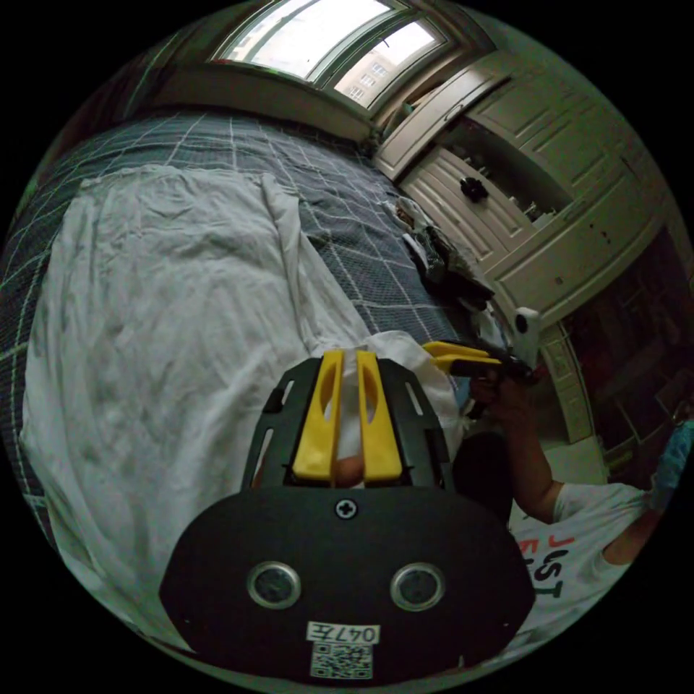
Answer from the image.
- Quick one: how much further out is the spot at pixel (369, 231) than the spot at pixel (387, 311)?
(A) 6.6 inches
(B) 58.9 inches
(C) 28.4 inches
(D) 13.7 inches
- (A)
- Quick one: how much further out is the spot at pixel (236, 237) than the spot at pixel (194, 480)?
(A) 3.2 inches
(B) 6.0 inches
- (B)
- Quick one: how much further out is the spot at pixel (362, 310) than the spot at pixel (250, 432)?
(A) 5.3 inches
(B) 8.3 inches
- (B)
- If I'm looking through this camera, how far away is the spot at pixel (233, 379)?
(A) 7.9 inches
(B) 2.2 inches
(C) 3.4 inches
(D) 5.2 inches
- (A)
